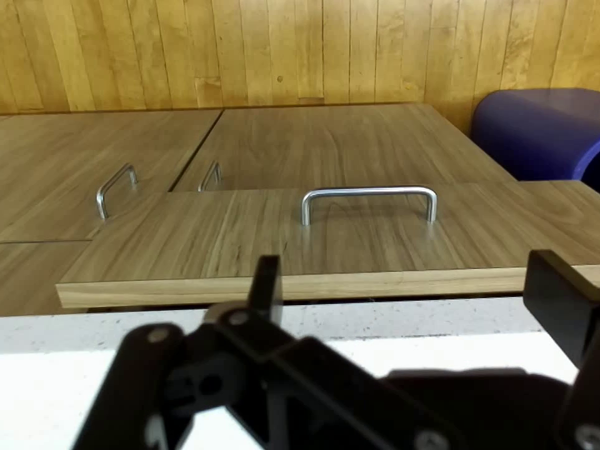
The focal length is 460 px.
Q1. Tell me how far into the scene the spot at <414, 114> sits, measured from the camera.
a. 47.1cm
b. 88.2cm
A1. b. 88.2cm

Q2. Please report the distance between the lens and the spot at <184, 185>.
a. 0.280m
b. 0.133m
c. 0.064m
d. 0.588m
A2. d. 0.588m

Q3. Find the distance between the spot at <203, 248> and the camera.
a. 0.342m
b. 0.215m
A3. a. 0.342m

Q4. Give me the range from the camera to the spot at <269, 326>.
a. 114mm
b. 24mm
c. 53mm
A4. a. 114mm

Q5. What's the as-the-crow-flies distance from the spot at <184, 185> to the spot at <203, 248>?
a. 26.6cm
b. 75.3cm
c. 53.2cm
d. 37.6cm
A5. a. 26.6cm

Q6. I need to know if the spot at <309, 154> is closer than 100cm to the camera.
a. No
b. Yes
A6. b. Yes

